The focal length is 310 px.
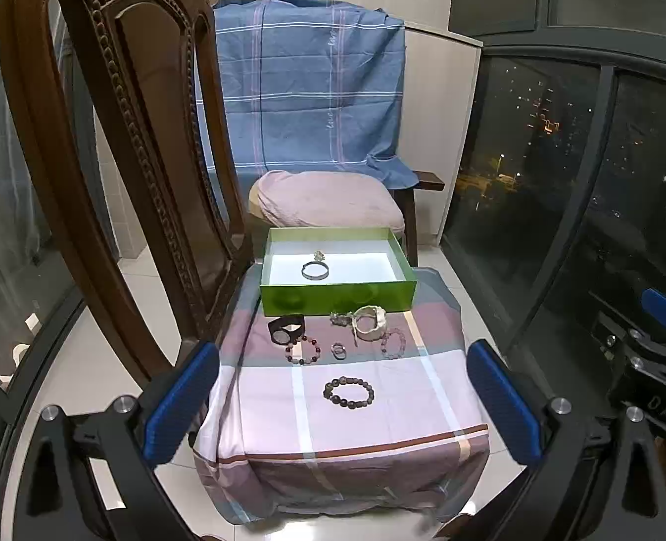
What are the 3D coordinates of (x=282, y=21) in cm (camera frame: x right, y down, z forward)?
(-21.0, -98.2, 89.3)

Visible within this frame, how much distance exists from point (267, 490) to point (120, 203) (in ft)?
4.308

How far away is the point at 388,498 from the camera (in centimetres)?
41.1

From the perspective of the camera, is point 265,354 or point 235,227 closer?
point 265,354

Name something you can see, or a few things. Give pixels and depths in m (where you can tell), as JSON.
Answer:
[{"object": "small ring", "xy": [338, 351]}, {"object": "pale pink beaded bracelet", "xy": [392, 344]}, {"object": "open green box", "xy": [336, 298], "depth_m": 0.529}, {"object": "black watch-like band", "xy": [285, 329]}, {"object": "dark beaded bracelet", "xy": [349, 392]}, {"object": "thin metal bangle", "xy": [315, 270]}]

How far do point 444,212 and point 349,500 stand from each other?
1405 mm

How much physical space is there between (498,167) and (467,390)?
103.8 cm

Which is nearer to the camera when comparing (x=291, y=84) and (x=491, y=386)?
(x=491, y=386)

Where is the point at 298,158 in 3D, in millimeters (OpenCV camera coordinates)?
(-143, -458, 1183)

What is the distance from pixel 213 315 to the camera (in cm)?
40.8

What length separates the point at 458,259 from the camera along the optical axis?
4.679 ft

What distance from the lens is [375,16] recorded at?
90.9cm

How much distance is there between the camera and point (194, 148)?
0.372 m

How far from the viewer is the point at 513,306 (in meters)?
1.014

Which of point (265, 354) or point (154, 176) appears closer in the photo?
point (154, 176)

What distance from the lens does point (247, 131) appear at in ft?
3.629

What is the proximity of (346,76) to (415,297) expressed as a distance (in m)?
0.966

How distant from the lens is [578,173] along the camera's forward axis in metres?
0.653
